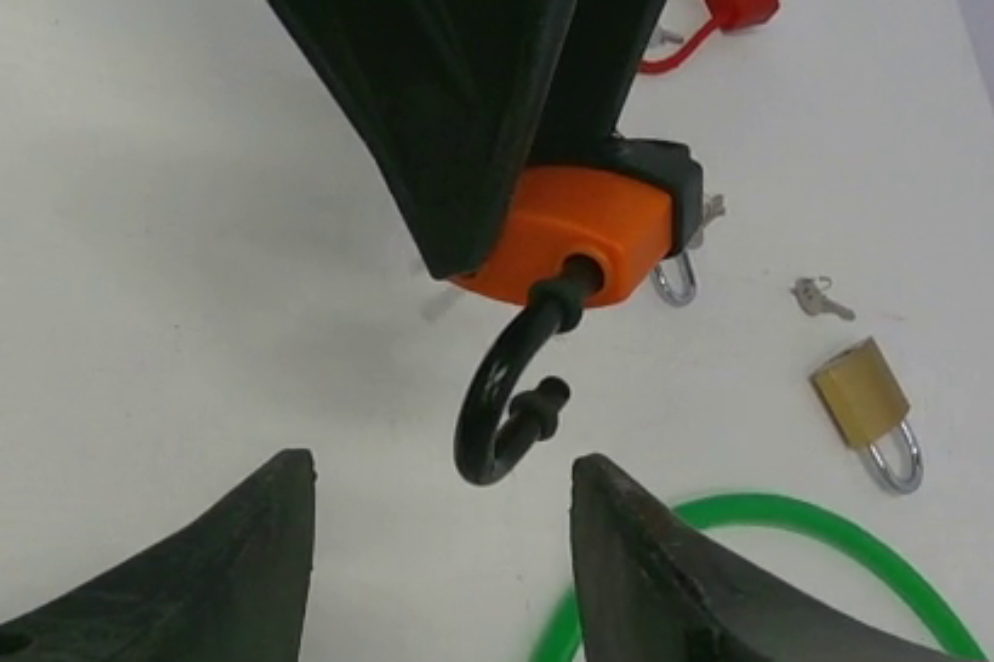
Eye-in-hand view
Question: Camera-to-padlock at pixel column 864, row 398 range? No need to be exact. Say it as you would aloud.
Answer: Forty-three centimetres.

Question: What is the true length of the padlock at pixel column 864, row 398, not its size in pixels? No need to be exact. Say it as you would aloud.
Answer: Seven centimetres.

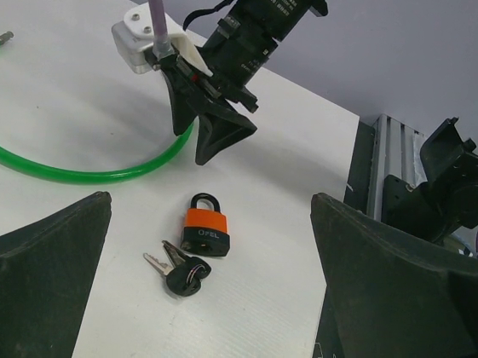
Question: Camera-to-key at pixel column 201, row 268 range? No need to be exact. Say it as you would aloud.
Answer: Twenty-nine centimetres.

